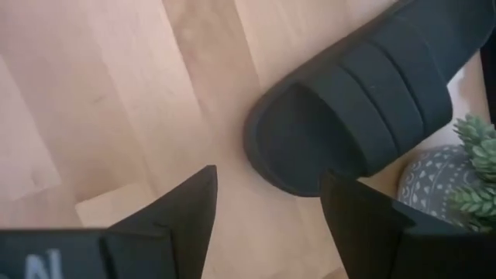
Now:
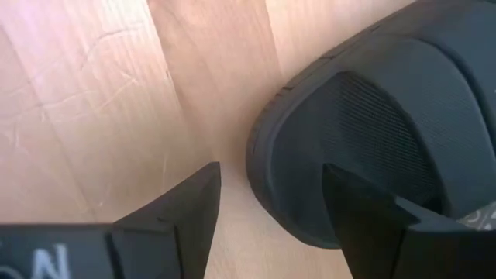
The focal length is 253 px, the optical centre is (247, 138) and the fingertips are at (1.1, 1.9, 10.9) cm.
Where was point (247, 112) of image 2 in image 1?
[241, 111]
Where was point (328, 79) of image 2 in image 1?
[287, 88]
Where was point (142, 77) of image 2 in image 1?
[179, 95]
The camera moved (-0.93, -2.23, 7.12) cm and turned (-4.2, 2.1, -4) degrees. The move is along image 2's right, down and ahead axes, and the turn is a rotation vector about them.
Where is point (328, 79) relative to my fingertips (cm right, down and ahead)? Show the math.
Match in image 1: (287, 88)
Lens distortion: small
Corrected for the turn = (287, 88) rotated by (4.2, -2.1, 4) degrees = (282, 71)
Shift in x = 282 − 328 = -46 px
Pixels from centre = 282 − 247 = 35 px
Depth = (focal length × move right − pixels from centre × move ahead) / shift = (253 × (-0.93) − 35 × 7.12) / (-46) = (-235.29 − 249.2) / (-46) = -484.49 / (-46) = 10.5 cm
Right of the camera = (x − centre x) × depth / focal length = (328 − 247) × 10.5 / 253 = 3.4 cm
Down from the camera = (y − centre y) × depth / focal length = (79 − 138) × 10.5 / 253 = -2.4 cm
From the fingertips = (right, down, depth) − fingertips = (3.4, -2.4, 10.5) − (1.1, 1.9, 10.9) = (2.3, -4.3, -0.4) cm
Would closing now pinch that exact spot? no
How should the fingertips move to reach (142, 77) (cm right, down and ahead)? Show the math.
Match in image 1: (179, 95)
Lens distortion: small
Corrected for the turn = (179, 95) rotated by (4.2, -2.1, 4) degrees = (172, 70)
Shift in x = 172 − 142 = 30 px
Pixels from centre = 172 − 247 = -75 px
Depth = (focal length × move right − pixels from centre × move ahead) / shift = (253 × (-0.93) − (-75) × 7.12) / 30 = (-235.29 − (-534)) / 30 = 298.71 / 30 = 10.0 cm
Right of the camera = (x − centre x) × depth / focal length = (142 − 247) × 10.0 / 253 = -4.2 cm
Down from the camera = (y − centre y) × depth / focal length = (77 − 138) × 10.0 / 253 = -2.4 cm
From the fingertips = (right, down, depth) − fingertips = (-4.2, -2.4, 10.0) − (1.1, 1.9, 10.9) = (-5.3, -4.3, -0.9) cm
Would closing now pinch that exact spot? no
